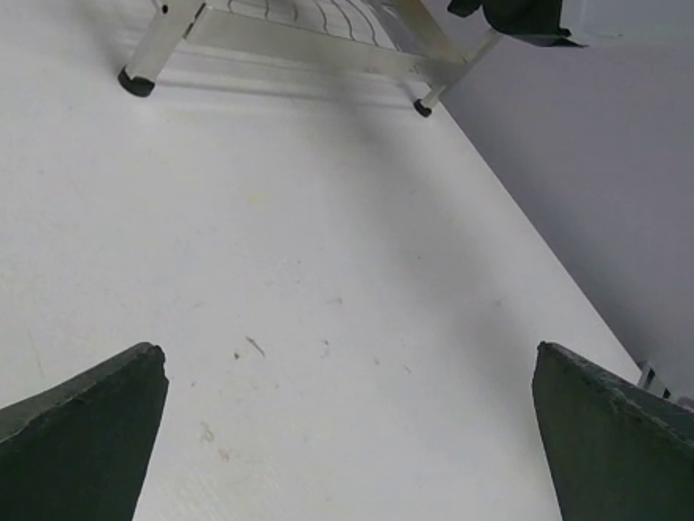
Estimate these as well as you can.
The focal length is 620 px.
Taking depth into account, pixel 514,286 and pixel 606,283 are 21 centimeters apart.
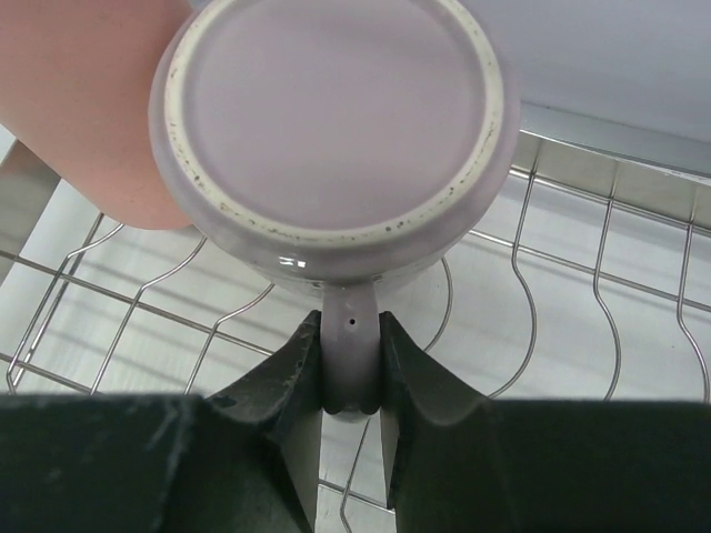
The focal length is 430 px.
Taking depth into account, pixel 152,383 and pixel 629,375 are 25 centimeters apart.
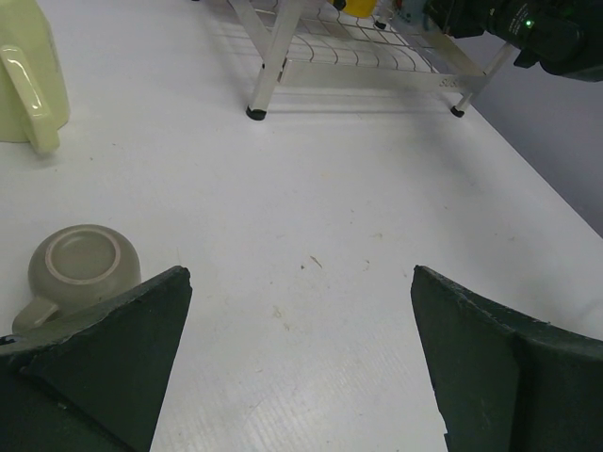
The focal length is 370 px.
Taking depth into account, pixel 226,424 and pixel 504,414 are 21 centimeters apart.
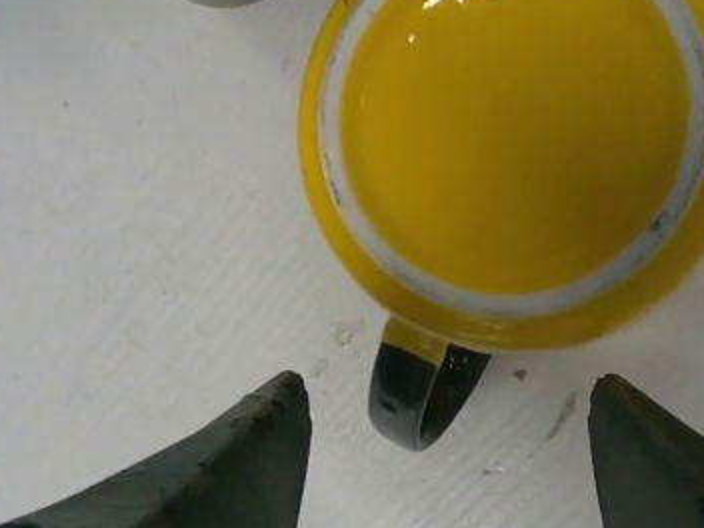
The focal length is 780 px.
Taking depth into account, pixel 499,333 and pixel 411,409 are 3 centimeters apart.
